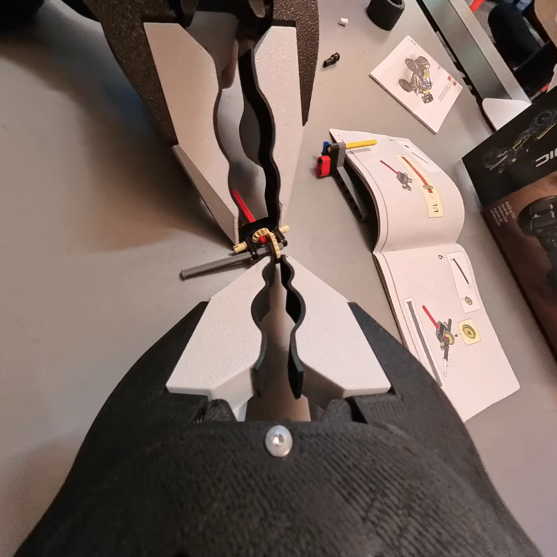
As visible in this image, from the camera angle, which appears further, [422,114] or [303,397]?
[422,114]

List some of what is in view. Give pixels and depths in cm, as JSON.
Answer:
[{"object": "long grey axle", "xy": [211, 266], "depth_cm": 14.1}, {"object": "open white instruction booklet", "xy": [422, 271], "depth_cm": 19.9}, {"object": "upright tan bevel gear", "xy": [276, 247], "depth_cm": 14.3}]

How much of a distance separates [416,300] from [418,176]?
0.112 m

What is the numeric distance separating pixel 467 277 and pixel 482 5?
4044 millimetres

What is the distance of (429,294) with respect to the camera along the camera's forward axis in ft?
0.642

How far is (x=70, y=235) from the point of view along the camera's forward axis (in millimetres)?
127

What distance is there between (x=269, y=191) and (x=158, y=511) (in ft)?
0.468

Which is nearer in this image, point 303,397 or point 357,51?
point 303,397

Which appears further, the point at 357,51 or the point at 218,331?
the point at 357,51

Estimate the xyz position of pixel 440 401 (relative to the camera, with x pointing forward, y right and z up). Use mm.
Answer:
(61, 42, -32)

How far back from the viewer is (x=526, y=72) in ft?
1.835

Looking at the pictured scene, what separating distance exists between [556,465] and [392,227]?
0.231m

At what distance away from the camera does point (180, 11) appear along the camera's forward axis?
0.094 metres

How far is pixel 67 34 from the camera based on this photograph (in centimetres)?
16.2

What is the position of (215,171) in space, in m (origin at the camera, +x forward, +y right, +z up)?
(0.120, -0.032, 0.055)

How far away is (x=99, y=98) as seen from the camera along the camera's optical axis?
155mm

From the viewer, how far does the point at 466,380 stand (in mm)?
182

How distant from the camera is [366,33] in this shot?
0.296 meters
